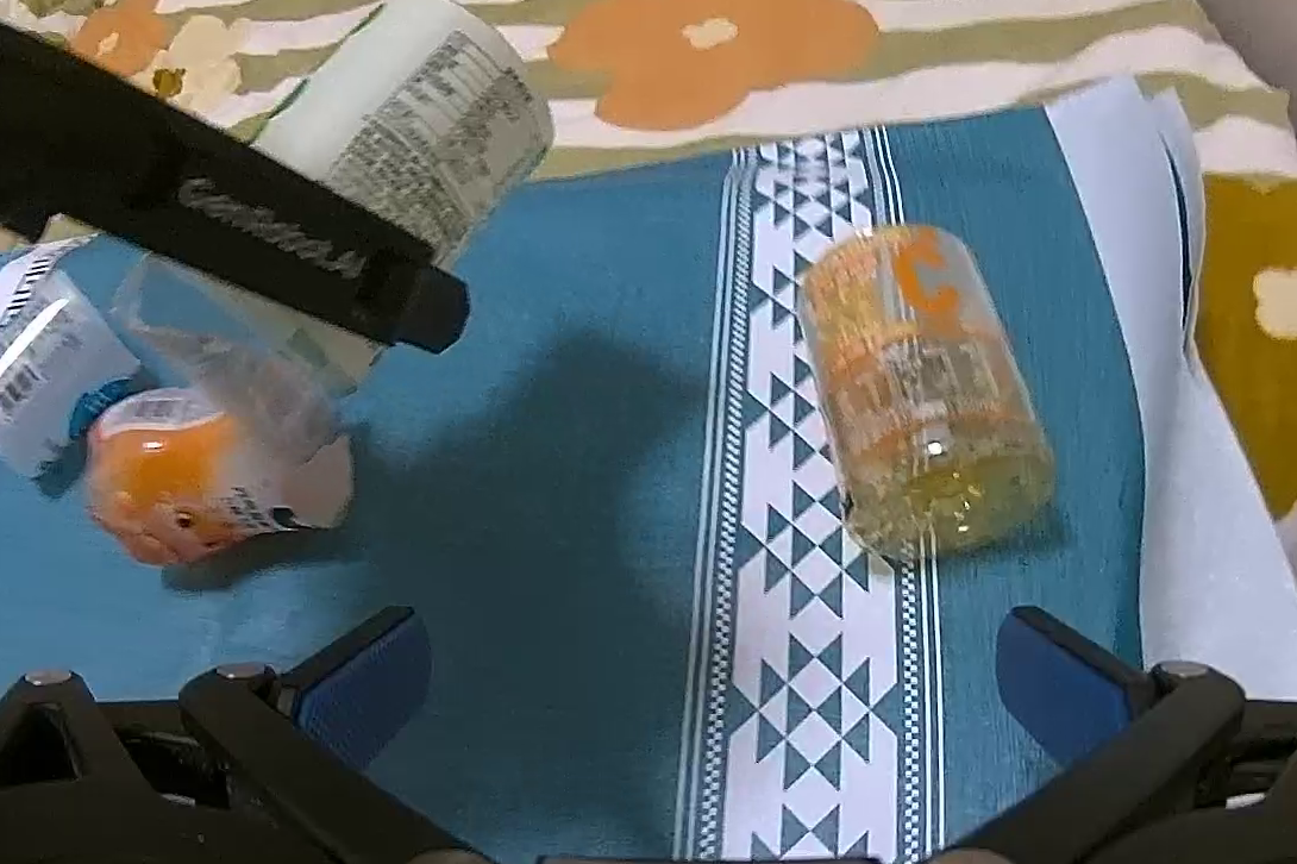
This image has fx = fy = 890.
### Longest visible extent of the orange cup near [923, 400]? I need it in millimeters.
96 millimetres.

### Distance between the orange cup near [923, 400] and the held cup near [418, 113] please
I need it in millimeters.
139 millimetres.

### What depth does the camera see the orange cup near [923, 400] at? I need it in millimeters.
220 millimetres.

### Camera distance of the held cup near [418, 113]? I need it in millimeters.
175 millimetres.

### Can you estimate how wide the orange cup near [923, 400] actually is? I need it in millimeters.
55 millimetres.

